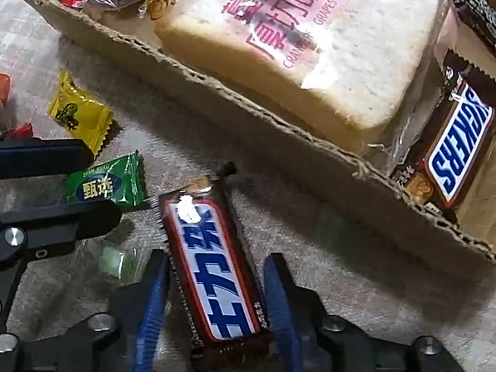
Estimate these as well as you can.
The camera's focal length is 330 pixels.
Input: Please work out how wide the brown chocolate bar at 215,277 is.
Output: approximately 26 millimeters
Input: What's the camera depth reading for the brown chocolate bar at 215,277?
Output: approximately 108 millimeters
